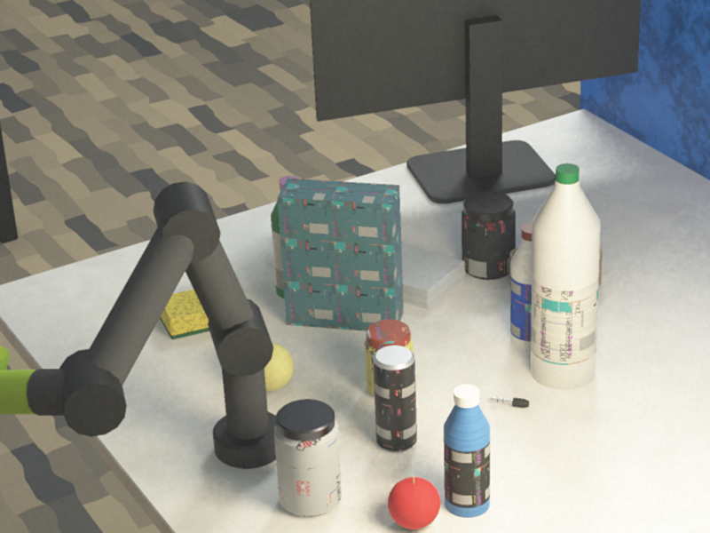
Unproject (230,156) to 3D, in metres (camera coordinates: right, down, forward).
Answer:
(-0.316, -0.278, 4.445)

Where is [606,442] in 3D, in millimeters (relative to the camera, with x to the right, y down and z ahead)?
(323, 226, 2250)

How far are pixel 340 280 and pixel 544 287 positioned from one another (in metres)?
0.324

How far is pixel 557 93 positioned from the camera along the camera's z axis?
15.412 ft

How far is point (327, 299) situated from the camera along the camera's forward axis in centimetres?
249.4

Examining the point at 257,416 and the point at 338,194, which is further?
the point at 338,194

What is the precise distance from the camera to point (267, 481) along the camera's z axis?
2207 mm

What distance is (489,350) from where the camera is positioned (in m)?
2.451

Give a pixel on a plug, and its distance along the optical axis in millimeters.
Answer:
(514, 401), 2320 millimeters

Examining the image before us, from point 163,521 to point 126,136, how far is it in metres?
2.539

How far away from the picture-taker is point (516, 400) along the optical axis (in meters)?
2.320

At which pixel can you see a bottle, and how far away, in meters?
(467, 456), 2.081 meters

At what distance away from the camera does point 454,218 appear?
2789mm

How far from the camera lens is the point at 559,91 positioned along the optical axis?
4.712m

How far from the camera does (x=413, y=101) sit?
2820 mm

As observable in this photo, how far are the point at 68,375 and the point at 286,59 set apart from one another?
3.085 m

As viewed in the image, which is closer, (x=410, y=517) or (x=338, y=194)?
(x=410, y=517)

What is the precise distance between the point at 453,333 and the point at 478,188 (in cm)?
42.9

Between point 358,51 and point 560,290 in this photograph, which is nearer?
point 560,290
